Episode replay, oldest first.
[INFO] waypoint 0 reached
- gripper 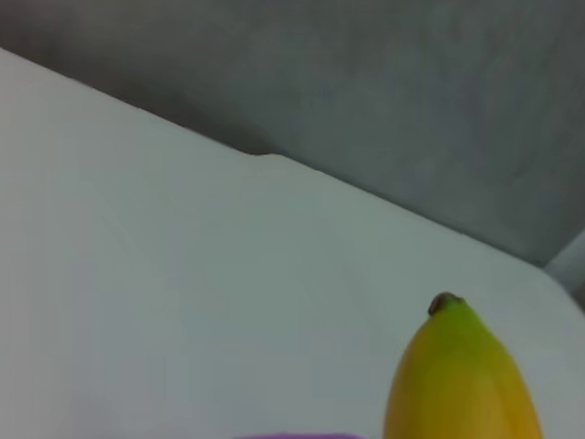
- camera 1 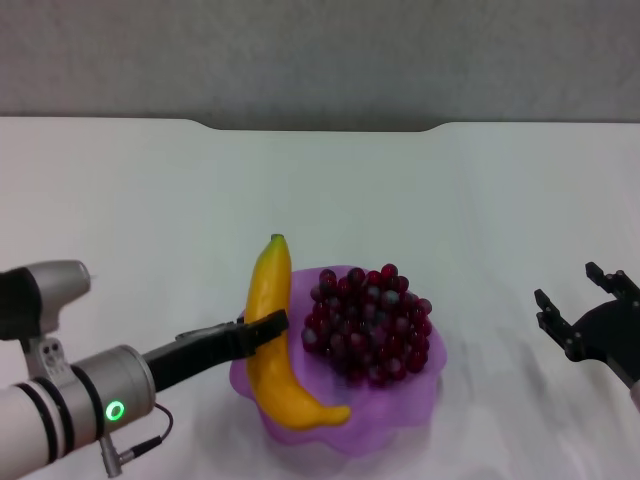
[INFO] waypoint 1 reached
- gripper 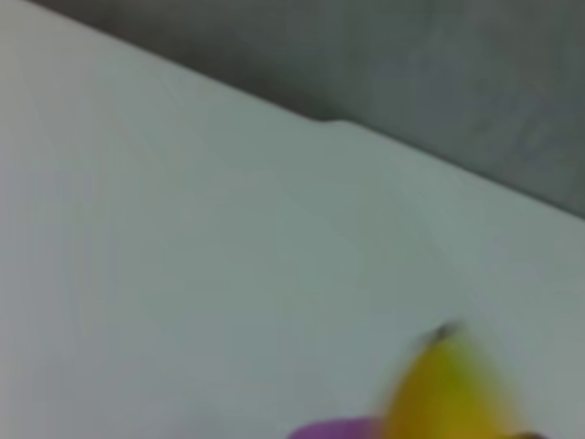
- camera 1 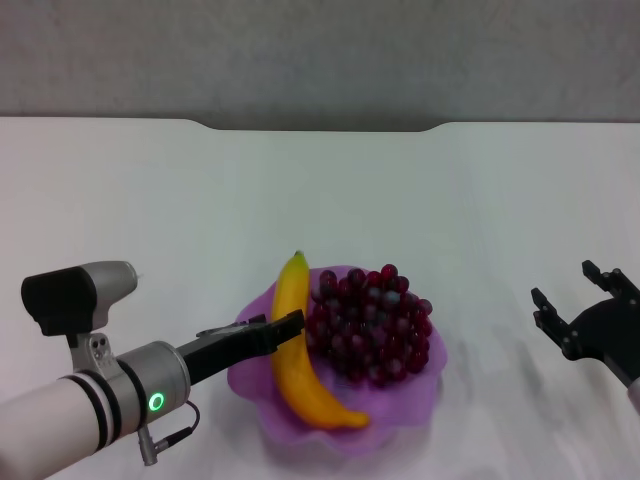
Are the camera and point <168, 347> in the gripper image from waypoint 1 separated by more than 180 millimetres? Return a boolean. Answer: True
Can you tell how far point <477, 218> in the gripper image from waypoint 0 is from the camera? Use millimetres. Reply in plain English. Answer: The picture puts point <477, 218> in the gripper image from waypoint 0 at a depth of 832 millimetres.
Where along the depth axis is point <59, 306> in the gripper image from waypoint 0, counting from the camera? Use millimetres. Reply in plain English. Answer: Along the camera's viewing axis, point <59, 306> in the gripper image from waypoint 0 is 359 millimetres out.
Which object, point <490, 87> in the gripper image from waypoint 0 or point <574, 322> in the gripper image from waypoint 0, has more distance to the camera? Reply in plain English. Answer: Checking point <490, 87> in the gripper image from waypoint 0 against point <574, 322> in the gripper image from waypoint 0, the farther from the camera turns out to be point <574, 322> in the gripper image from waypoint 0.
